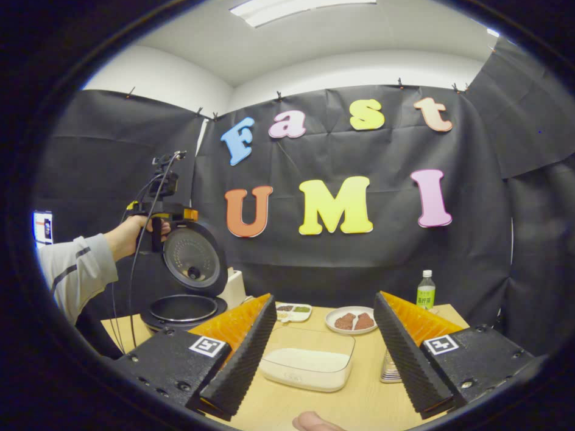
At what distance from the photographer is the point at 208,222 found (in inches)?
46.84

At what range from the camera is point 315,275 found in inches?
36.18

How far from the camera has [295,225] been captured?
3.281 ft

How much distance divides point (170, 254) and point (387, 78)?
1625mm

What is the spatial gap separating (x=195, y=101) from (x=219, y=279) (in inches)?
88.95

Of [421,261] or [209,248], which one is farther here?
[421,261]

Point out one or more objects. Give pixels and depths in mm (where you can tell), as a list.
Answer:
- grey sleeve (74,271)
- desk (357,405)
- lid (194,258): 548 mm

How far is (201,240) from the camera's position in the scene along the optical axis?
52.5cm

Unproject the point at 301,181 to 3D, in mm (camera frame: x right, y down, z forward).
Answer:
(73, -204, 1026)

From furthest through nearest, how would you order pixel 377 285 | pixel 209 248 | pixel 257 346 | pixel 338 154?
1. pixel 338 154
2. pixel 377 285
3. pixel 209 248
4. pixel 257 346

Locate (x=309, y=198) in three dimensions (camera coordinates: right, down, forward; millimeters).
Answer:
(112, -101, 996)

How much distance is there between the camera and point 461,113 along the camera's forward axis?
646 millimetres

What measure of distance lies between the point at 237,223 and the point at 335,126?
84.2 cm

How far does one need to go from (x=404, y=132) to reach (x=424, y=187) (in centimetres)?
37.1

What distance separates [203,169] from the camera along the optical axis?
1269 mm

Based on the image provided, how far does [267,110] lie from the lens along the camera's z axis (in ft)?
3.86

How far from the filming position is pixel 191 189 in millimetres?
1249
